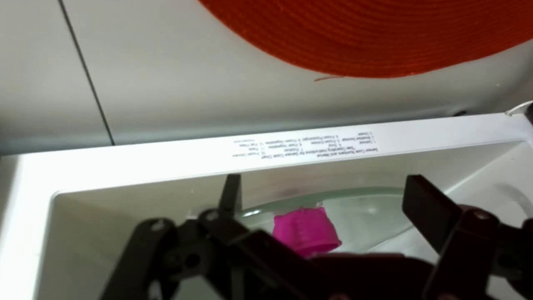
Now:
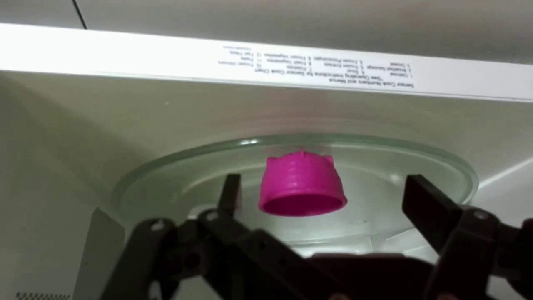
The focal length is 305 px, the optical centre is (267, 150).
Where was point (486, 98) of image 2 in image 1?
[429, 149]
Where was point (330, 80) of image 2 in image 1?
[317, 155]
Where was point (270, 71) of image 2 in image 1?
[273, 156]
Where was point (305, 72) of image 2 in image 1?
[298, 152]
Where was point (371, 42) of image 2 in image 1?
[339, 112]
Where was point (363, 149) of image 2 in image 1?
[347, 199]
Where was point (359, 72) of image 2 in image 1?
[337, 145]
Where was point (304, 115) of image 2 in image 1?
[299, 180]
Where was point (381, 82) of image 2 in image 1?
[354, 151]
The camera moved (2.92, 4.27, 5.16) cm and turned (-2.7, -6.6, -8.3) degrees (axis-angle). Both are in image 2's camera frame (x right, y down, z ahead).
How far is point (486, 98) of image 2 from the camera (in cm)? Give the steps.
In image 1: (429, 149)
Lens distortion: small
Corrected for the turn = (429, 149) rotated by (2.7, 6.6, 8.3) degrees = (476, 162)
Parallax in y = 162 − 98 = 64 px
Pixels from centre = 162 − 150 = 12 px
Depth = (focal length × move down − pixels from centre × move ahead) / parallax = (305 × 4.27 − 12 × 5.16) / 64 = (1302.35 − 61.92) / 64 = 1240.43 / 64 = 19.4 cm
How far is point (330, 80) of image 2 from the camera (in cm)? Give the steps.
In image 1: (317, 155)
Lens distortion: small
Corrected for the turn = (317, 155) rotated by (2.7, 6.6, 8.3) degrees = (354, 151)
Parallax in y = 151 − 80 = 71 px
Pixels from centre = 151 − 150 = 1 px
Depth = (focal length × move down − pixels from centre × move ahead) / parallax = (305 × 4.27 − 1 × 5.16) / 71 = (1302.35 − 5.16) / 71 = 1297.19 / 71 = 18.3 cm
